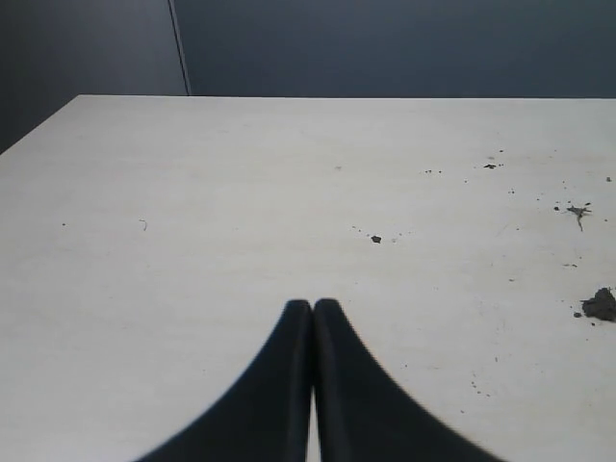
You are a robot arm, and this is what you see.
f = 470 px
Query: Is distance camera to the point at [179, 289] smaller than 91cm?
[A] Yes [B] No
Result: [A] Yes
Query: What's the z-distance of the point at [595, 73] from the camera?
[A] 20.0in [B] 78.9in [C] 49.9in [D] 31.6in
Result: [D] 31.6in
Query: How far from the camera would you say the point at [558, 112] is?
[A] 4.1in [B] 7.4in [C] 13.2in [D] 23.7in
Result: [D] 23.7in
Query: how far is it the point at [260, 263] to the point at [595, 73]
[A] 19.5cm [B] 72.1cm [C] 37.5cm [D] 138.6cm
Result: [B] 72.1cm
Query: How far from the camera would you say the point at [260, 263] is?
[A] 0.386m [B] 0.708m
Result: [A] 0.386m
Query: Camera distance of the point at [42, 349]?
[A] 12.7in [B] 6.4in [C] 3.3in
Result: [A] 12.7in
